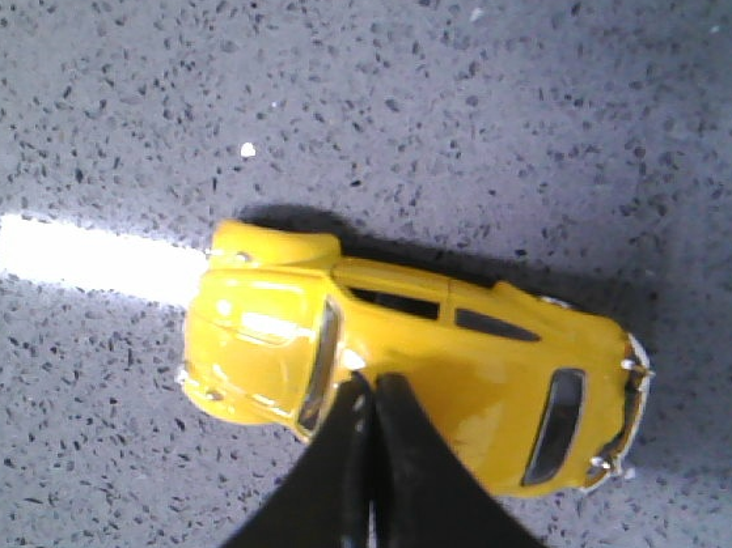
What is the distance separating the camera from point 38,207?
0.167 m

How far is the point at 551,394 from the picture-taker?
0.437 feet

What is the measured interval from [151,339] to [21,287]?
3.7 cm

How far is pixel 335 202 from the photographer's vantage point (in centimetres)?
16.0

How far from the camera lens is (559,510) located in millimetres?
166

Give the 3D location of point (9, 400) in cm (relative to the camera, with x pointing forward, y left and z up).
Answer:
(17.6, 9.5, -3.4)

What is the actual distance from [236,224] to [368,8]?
6.0cm

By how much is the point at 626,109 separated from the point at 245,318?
10.0cm

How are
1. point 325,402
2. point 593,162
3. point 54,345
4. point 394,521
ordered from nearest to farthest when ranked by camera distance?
point 394,521
point 325,402
point 593,162
point 54,345

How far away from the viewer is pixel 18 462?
17.9cm

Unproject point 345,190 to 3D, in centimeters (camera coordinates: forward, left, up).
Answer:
(15.9, 0.5, 2.1)

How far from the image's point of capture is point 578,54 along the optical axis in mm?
148

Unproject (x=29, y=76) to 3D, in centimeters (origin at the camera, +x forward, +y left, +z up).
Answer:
(16.2, 8.4, 4.9)

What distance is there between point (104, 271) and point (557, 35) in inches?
4.99

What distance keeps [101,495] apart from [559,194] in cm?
14.5

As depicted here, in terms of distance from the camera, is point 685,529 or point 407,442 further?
point 685,529

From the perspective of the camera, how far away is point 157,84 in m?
0.159

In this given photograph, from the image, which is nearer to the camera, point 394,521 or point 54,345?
point 394,521

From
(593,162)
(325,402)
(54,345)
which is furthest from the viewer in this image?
(54,345)

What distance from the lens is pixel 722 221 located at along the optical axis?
0.152 metres

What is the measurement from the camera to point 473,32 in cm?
15.0

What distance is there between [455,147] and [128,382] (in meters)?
0.105
